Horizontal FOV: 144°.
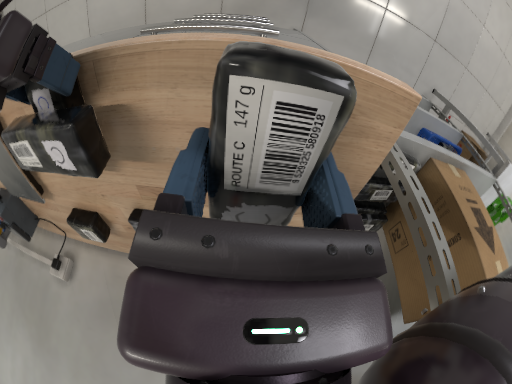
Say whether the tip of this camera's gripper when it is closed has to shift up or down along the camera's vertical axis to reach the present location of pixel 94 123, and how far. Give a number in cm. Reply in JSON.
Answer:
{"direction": "up", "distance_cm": 4.5}

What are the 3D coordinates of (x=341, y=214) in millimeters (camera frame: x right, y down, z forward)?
(39, 10, 88)

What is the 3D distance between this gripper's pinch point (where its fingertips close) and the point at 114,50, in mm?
187

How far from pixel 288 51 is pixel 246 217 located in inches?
3.80

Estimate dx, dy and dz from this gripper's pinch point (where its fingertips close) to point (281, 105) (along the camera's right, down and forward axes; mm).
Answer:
(7, -10, -60)

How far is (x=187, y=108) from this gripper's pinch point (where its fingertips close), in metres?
0.12

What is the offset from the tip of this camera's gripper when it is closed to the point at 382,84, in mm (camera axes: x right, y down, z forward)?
(130, -91, 34)

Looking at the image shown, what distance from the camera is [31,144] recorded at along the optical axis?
0.392 ft

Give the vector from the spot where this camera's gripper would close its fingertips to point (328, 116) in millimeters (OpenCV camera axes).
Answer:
(25, -8, -58)

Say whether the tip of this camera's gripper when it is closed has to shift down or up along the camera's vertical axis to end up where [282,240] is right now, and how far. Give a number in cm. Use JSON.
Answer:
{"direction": "down", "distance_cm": 3.8}

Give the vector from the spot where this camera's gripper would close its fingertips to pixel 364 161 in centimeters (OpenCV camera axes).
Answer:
(14.8, -2.1, 12.2)

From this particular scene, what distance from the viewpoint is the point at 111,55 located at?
136mm

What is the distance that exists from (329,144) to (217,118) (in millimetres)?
49

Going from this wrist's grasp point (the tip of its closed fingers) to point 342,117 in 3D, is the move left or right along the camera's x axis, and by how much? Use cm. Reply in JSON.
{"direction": "right", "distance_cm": 3.2}

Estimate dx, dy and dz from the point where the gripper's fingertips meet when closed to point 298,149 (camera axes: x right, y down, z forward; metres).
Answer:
(0.016, 0.003, -0.044)

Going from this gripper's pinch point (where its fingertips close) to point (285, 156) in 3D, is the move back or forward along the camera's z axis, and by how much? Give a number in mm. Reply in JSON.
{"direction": "back", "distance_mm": 41}

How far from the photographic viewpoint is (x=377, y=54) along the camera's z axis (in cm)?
80.0

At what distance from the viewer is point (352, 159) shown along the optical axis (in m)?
0.25

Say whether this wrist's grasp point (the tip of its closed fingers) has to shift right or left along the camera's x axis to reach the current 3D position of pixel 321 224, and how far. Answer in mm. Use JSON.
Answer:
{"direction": "right", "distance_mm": 31}

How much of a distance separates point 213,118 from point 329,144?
0.169 ft
